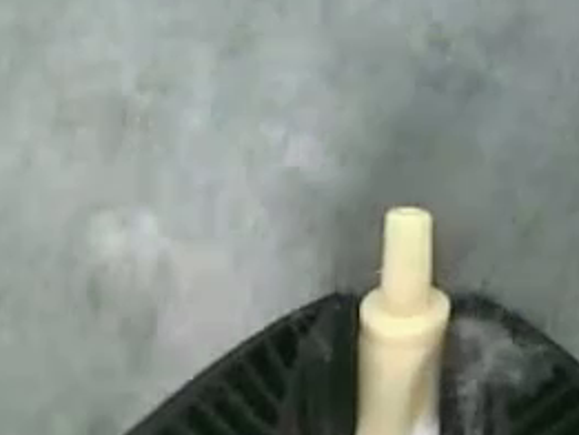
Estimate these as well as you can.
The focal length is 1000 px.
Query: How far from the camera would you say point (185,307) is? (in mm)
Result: 131 mm
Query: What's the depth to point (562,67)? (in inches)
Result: 4.4 in
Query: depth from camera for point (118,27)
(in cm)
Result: 12.5 cm
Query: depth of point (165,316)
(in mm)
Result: 132 mm
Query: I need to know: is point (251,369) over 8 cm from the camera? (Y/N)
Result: Y
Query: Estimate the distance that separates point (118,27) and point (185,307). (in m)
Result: 0.035 m
